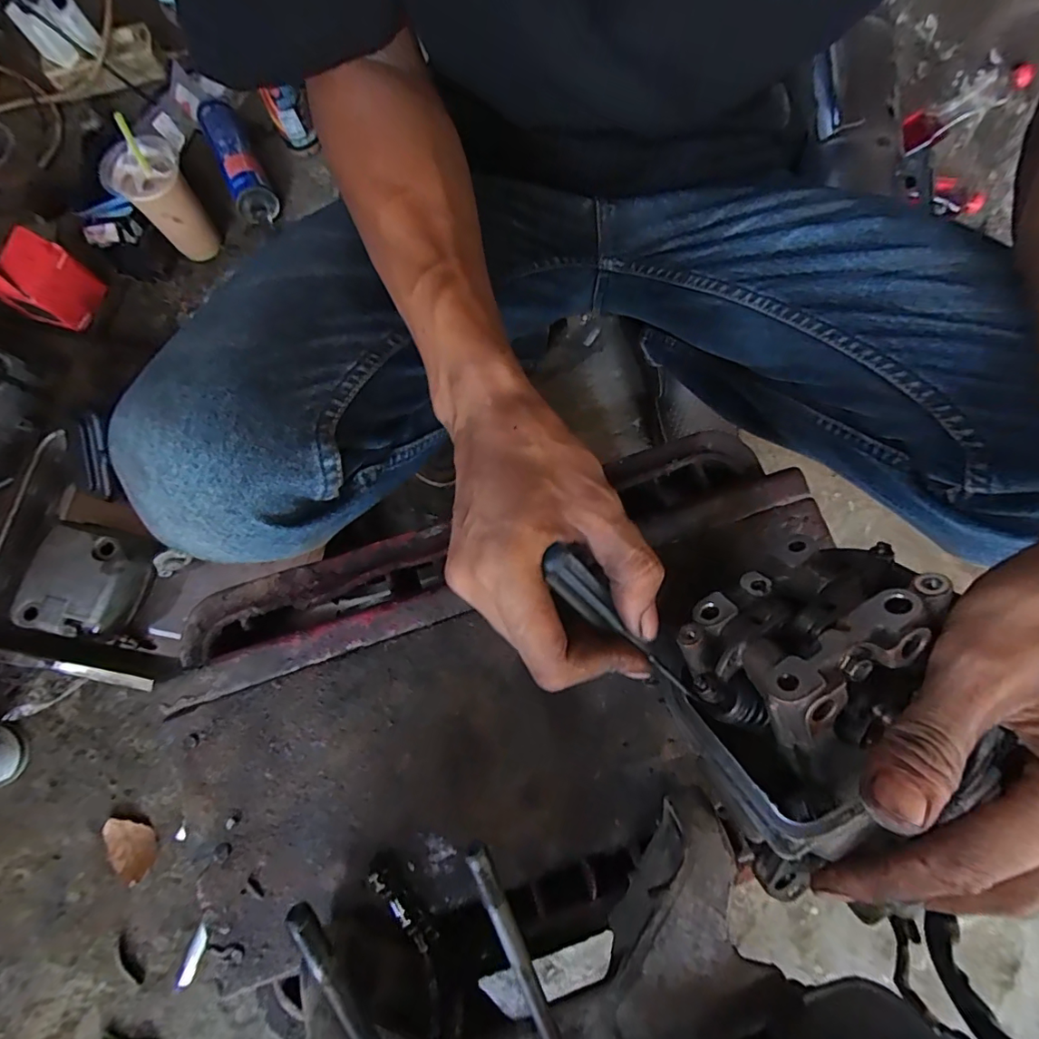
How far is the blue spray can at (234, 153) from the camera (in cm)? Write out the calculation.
Opposite edges: (205, 100), (268, 224)
True span ≈ 18.2 cm
Apparent span = √((268 − 205)² + (224 − 100)²) = 139 px
Focal length ≈ 500 px
Depth = focal length × true span / apparent span = 500 × 18.2 / 139 = 65.5 cm
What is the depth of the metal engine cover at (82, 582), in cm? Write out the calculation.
Opposite edges: (20, 583), (152, 582)
True span ≈ 14.4 cm
Apparent span = √((152 − 20)² + (583 − 582)²) = 132 px
Depth = focal length × true span / apparent span = 500 × 14.4 / 132 = 54.5 cm
